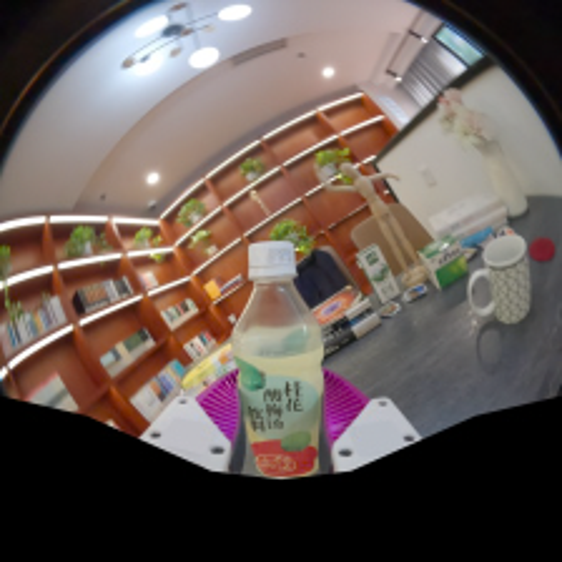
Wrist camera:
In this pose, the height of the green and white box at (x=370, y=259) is 5in.
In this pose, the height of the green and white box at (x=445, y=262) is 3in.
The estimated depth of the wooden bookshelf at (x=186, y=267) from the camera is 99in.
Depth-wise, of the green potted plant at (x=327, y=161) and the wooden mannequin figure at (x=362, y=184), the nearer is the wooden mannequin figure.
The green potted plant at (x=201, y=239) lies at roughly 96in from the camera.
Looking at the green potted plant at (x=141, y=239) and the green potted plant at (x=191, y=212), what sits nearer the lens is the green potted plant at (x=141, y=239).
